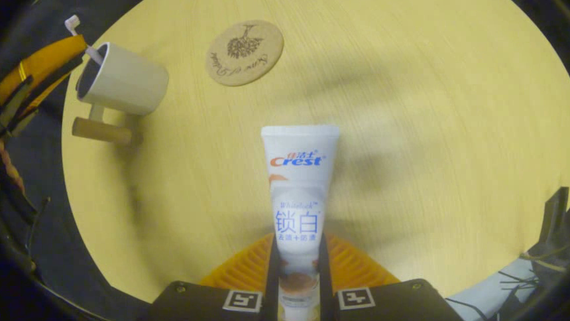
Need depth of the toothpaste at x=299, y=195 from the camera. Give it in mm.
112 millimeters

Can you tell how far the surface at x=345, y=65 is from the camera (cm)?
15.8 centimeters

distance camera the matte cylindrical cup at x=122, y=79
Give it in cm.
15.0 centimeters

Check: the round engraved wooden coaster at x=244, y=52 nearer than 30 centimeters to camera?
yes

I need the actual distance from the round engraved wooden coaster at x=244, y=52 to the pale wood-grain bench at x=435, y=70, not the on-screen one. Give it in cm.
18.0 centimeters

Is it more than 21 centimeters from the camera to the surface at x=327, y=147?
no

